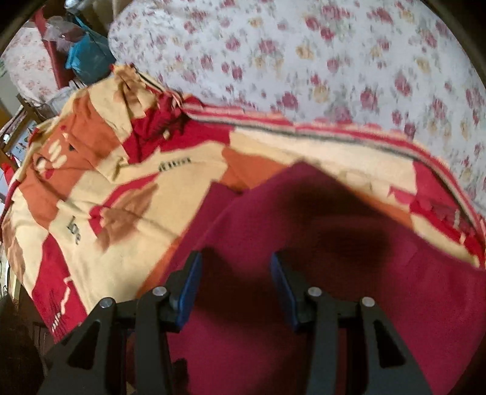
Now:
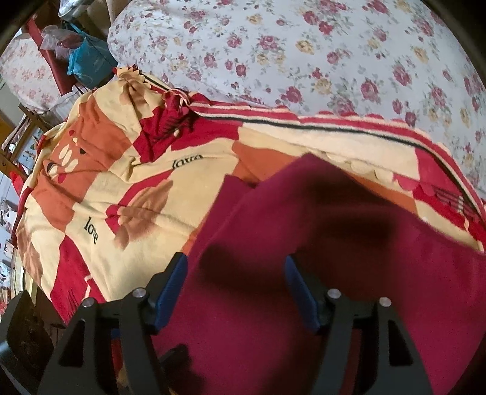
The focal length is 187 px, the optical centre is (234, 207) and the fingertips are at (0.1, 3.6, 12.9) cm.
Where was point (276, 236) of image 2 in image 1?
[263, 246]
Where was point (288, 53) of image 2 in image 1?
[286, 58]
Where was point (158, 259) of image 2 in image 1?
[137, 266]
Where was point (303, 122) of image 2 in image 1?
[298, 129]
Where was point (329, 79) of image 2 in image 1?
[328, 86]
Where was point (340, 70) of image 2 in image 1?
[339, 78]
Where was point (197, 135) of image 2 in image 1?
[187, 138]
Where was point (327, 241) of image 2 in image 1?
[317, 253]
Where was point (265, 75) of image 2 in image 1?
[261, 79]
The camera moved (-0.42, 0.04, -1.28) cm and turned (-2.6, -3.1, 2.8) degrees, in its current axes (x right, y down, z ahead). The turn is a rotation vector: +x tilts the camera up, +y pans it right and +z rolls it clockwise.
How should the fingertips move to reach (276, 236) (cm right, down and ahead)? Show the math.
In image 1: (263, 246)
Lens distortion: small
Corrected for the turn = (263, 246) rotated by (2.6, 3.1, -2.8) degrees = (275, 236)
Parallax in x = 275 - 276 = -1 px, too small to triangulate
Estimated depth ~ 13.4 cm
Right of the camera = (x - centre x) * depth / focal length = (276 - 234) * 13.4 / 187 = 3.0 cm
Down from the camera = (y - centre y) * depth / focal length = (236 - 207) * 13.4 / 187 = 2.1 cm
From the fingertips = (right, down, depth) - fingertips = (3.0, 2.1, 13.4) - (0.1, 3.6, 12.9) = (2.9, -1.5, 0.5) cm
Between the fingers? maybe
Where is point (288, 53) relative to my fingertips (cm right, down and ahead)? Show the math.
In image 1: (286, 58)
Lens distortion: too large to triangulate
Estimated depth ~ 18.6 cm
Right of the camera ~ 7.5 cm
Down from the camera ~ -21.7 cm
From the fingertips = (right, down, depth) - fingertips = (7.5, -21.7, 18.6) - (0.1, 3.6, 12.9) = (7.4, -25.3, 5.7) cm
Between the fingers? no
